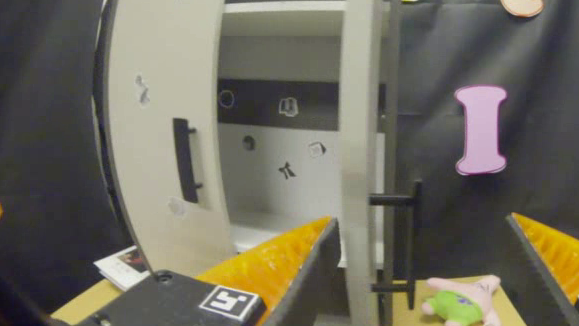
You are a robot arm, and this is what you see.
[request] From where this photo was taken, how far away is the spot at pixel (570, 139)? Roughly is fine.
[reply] The depth is 749mm.
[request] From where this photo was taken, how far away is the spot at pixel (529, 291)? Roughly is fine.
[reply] The depth is 88mm.
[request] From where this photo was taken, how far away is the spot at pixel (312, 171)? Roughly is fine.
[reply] The depth is 863mm.
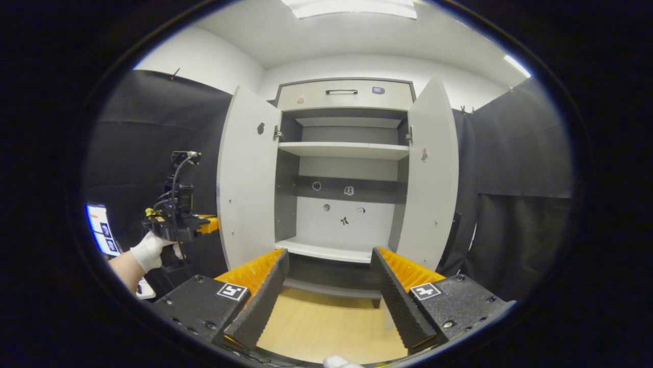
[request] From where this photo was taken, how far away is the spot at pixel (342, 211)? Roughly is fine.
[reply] The depth is 904mm.
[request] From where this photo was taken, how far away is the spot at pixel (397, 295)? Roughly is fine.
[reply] The depth is 73mm.
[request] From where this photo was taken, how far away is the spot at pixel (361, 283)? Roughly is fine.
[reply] The depth is 639mm.
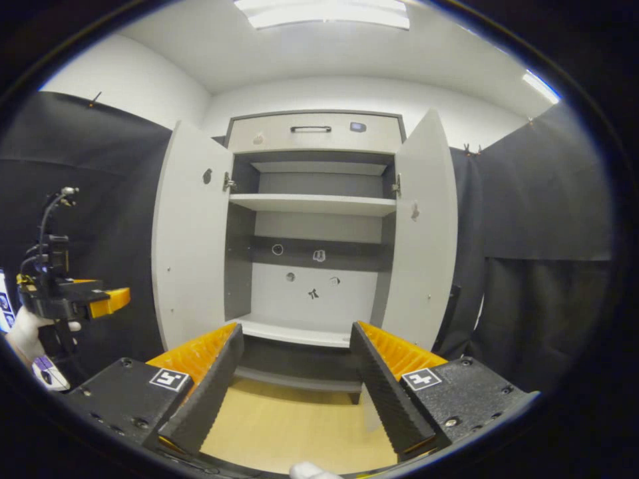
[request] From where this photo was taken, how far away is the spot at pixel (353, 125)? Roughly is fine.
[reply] The depth is 552mm.
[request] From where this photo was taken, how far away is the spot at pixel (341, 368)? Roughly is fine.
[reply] The depth is 672mm.
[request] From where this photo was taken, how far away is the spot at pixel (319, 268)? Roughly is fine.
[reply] The depth is 908mm.
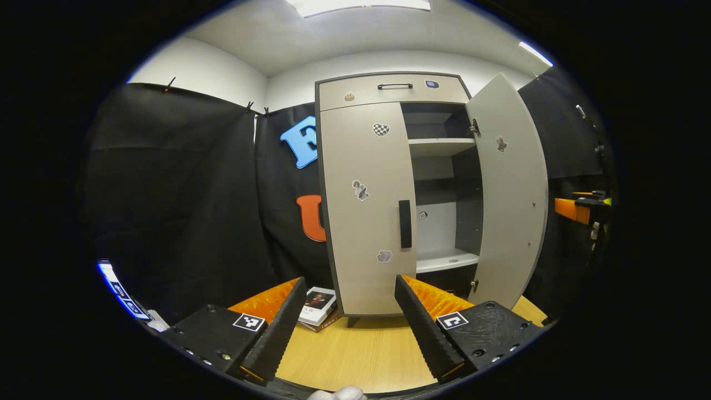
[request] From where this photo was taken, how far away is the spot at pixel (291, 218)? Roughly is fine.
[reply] The depth is 976mm.
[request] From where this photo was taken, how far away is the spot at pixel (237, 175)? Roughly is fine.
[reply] The depth is 798mm.
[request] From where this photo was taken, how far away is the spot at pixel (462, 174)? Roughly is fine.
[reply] The depth is 598mm.
